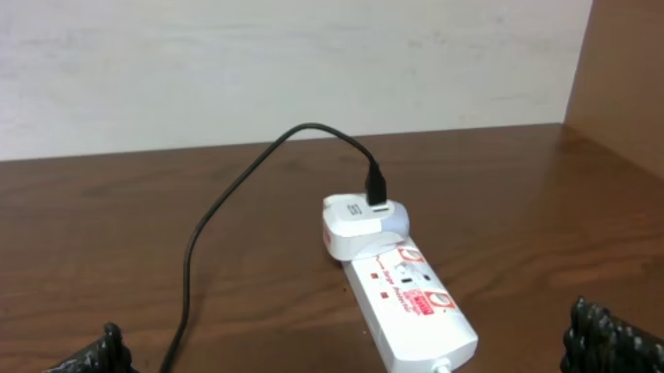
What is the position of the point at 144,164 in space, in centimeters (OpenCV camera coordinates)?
(-23.6, -2.7, 55.2)

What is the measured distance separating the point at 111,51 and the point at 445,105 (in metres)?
0.455

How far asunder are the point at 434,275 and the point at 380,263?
43 millimetres

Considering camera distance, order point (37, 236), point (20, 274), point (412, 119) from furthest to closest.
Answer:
point (412, 119) > point (37, 236) > point (20, 274)

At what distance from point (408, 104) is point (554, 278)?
1.136 feet

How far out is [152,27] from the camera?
52.5 cm

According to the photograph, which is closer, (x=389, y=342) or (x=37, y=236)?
(x=389, y=342)

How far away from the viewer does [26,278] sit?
1.183 feet

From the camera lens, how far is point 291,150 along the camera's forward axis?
60.1 centimetres

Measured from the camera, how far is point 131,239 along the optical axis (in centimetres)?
41.2

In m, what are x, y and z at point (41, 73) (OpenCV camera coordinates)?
(-0.344, -0.134, 0.520)

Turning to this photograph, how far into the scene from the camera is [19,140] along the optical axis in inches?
21.62

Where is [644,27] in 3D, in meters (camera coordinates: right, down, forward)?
(0.402, -0.204, 0.562)

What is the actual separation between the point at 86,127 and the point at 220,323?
0.376 metres

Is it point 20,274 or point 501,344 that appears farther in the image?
point 20,274

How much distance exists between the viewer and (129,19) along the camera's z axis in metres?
0.515

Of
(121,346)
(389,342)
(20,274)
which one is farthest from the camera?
(20,274)

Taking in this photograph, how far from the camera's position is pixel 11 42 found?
1.638 ft

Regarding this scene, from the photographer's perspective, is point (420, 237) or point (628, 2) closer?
point (420, 237)

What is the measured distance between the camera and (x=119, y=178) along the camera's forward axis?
518mm

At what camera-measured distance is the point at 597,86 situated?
0.646 metres

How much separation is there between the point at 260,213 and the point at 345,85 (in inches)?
9.67

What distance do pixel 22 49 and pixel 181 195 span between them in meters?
0.252
